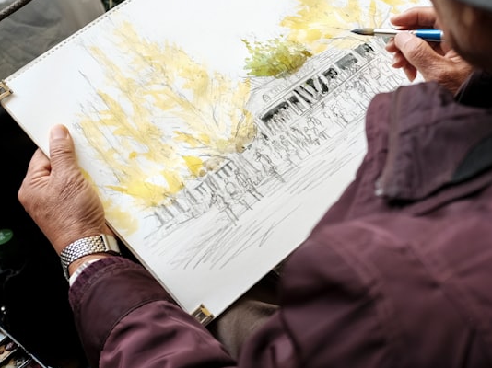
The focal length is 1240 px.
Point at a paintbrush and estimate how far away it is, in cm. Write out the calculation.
Position in the image: (393, 31)
Edges: (352, 29), (440, 35)
Size in pixels = sqrt((440 - 352)^2 + (35 - 29)^2) = 88 px
Physical size ≈ 8.5 cm
Distance from the camera = focal length * physical size / size in pixels = 1240 * 8.5 / 88 = 119.8 cm
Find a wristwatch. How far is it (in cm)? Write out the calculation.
Position in the image: (87, 249)
Edges: (59, 258), (116, 240)
Size in pixels = sqrt((116 - 59)^2 + (258 - 240)^2) = 60 px
Physical size ≈ 5.6 cm
Distance from the camera = focal length * physical size / size in pixels = 1240 * 5.6 / 60 = 115.7 cm
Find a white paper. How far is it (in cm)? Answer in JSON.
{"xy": [209, 103], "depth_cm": 121.0}
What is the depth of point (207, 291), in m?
1.134
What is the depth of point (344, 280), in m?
0.844
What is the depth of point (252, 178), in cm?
117.9
